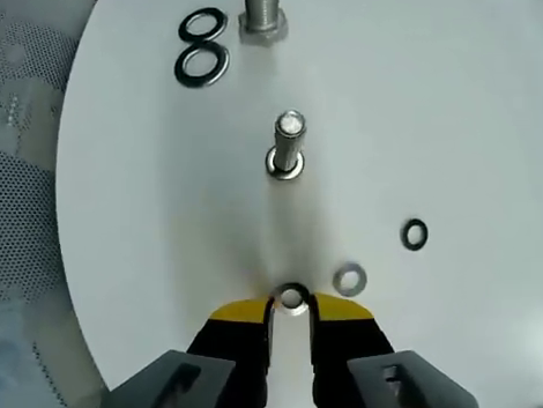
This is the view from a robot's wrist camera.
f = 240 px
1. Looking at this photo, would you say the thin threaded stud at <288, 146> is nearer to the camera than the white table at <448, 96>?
Yes
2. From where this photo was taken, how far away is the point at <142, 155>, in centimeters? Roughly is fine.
The depth is 13 centimeters.
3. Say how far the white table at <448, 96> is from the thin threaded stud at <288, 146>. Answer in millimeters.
My estimate is 145 millimeters.
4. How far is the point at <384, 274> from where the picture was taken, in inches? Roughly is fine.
I'd estimate 5 inches.
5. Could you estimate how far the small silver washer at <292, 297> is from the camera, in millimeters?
Depth: 125 millimeters.
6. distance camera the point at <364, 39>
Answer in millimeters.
About 130 millimeters.
